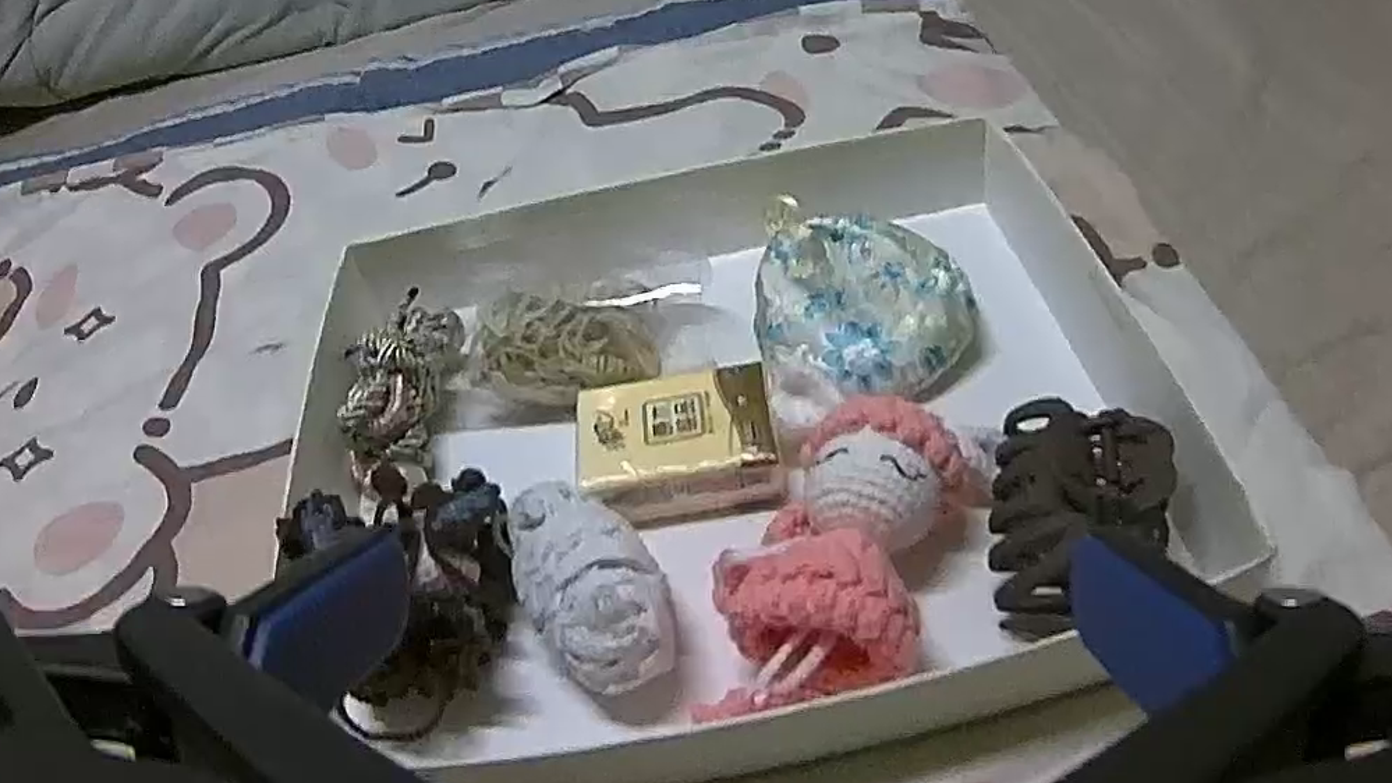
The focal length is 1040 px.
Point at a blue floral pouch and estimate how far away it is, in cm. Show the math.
Location: (861, 309)
Edges: (755, 290), (975, 333)
Apparent span = √((975 - 755)² + (333 - 290)²) = 224 px
Real span ≈ 9.3 cm
Depth = focal length · real span / apparent span = 1040 · 9.3 / 224 = 43.2 cm
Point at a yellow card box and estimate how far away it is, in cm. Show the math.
Location: (668, 447)
Edges: (578, 462), (774, 430)
Apparent span = √((774 - 578)² + (462 - 430)²) = 199 px
Real span ≈ 7.3 cm
Depth = focal length · real span / apparent span = 1040 · 7.3 / 199 = 38.2 cm
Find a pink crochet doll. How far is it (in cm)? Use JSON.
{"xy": [814, 605], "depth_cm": 29.9}
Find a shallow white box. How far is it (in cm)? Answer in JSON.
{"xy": [520, 725], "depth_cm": 31.8}
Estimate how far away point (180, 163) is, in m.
0.61
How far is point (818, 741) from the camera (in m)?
0.28
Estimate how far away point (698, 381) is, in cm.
40.0
